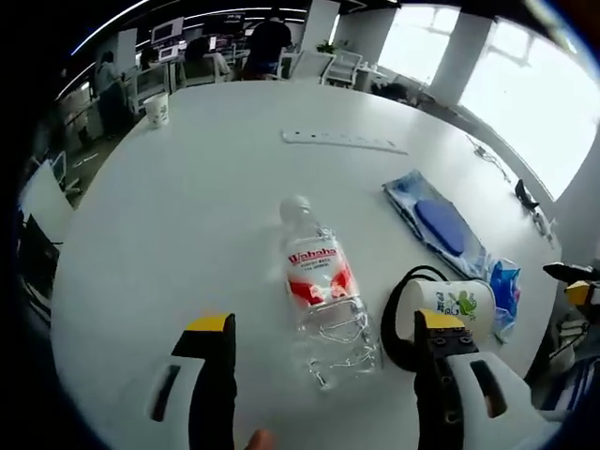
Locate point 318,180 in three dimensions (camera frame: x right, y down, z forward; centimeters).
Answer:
(0.0, -7.4, 28.6)

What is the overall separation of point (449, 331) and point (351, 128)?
46.7 centimetres

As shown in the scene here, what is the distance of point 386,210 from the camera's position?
0.28 metres

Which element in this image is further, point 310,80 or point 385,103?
point 310,80

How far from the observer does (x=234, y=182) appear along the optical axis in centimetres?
25.1

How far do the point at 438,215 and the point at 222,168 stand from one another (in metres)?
0.35

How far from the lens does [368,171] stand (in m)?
0.33

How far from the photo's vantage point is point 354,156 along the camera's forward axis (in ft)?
1.16

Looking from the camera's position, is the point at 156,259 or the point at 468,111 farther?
the point at 468,111

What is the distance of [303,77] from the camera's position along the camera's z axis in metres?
1.53

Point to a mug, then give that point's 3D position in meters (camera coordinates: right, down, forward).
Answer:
(457, 309), at (0.109, 0.062, 0.119)

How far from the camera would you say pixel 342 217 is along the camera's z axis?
251 millimetres

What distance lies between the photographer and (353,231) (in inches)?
9.48

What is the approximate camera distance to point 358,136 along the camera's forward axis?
1.357 feet

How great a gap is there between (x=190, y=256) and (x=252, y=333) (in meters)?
0.10

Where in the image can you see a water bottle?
(322,295)

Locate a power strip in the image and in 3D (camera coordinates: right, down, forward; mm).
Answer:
[344, 142], at (54, -184, 379)

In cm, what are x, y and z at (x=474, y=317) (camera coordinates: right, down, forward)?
(13.0, 7.2, 11.5)

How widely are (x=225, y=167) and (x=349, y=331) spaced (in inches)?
10.78
